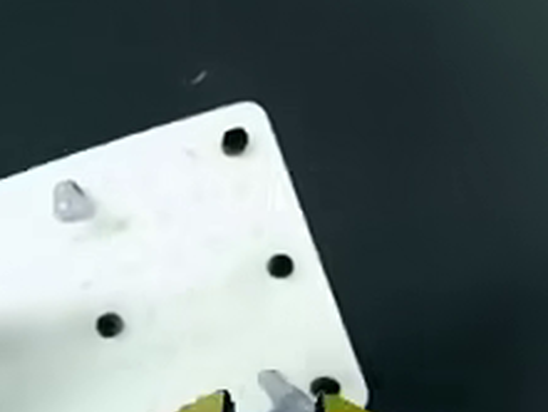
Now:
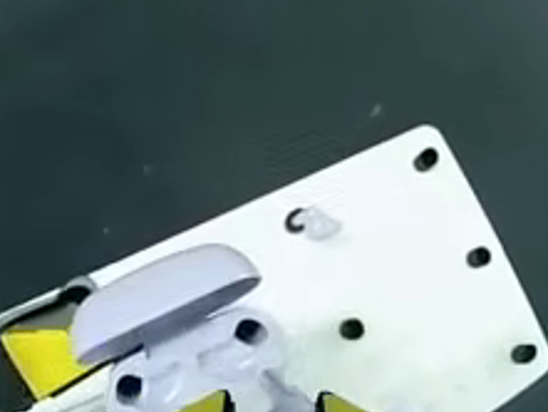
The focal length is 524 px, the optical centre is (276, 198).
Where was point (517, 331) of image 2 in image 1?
[321, 358]
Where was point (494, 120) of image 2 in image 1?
[348, 106]
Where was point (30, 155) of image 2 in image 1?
out of view
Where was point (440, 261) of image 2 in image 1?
[230, 264]
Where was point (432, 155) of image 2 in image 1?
[241, 136]
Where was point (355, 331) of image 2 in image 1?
[112, 328]
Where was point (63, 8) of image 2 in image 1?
out of view
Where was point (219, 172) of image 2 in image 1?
[16, 132]
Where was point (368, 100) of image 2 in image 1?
[193, 68]
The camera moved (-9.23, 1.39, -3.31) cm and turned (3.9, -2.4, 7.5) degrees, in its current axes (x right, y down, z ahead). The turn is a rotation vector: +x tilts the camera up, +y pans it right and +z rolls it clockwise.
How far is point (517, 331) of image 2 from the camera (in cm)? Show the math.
Match in image 1: (321, 358)
Lens distortion: too large to triangulate
Depth ≈ 26.1 cm
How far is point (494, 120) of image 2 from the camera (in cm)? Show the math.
Match in image 1: (348, 106)
Lens distortion: too large to triangulate
Depth ≈ 30.5 cm
